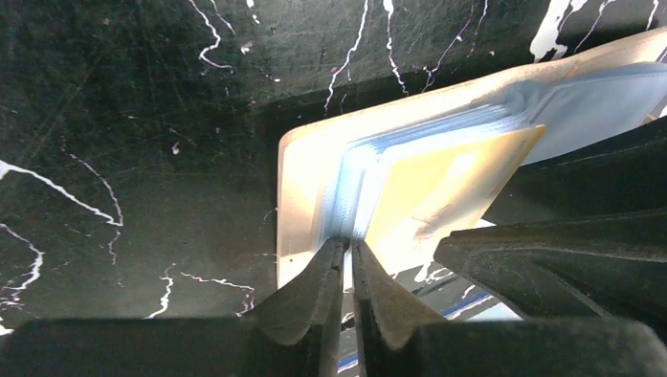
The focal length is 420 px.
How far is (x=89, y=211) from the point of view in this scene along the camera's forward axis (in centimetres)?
9.8

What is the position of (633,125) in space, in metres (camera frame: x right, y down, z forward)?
(0.122, -0.026, 0.162)

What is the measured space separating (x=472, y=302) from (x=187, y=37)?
1.126 ft

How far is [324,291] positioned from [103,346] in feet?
0.226

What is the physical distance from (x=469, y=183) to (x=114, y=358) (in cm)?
12.6

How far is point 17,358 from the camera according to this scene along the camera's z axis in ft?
0.105

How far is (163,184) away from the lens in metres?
0.102

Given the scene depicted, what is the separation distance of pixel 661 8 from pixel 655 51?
18mm

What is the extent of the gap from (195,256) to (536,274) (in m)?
0.108

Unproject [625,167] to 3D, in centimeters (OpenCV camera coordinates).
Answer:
(9.7, -0.7, 13.3)

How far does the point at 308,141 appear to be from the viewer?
105 mm

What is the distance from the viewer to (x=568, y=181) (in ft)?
0.478

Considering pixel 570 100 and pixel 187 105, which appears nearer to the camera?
pixel 187 105

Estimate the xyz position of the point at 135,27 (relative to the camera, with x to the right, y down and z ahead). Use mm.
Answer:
(-34, -28, 73)

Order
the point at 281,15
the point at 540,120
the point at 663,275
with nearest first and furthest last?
the point at 281,15, the point at 663,275, the point at 540,120

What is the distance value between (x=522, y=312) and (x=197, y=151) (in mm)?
118

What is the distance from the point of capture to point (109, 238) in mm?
107

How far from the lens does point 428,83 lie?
118 mm

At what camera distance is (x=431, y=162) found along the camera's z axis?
0.120 m

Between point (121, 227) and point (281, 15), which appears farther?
point (121, 227)

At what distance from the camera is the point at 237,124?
0.099 m

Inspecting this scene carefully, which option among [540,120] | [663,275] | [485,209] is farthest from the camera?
[485,209]
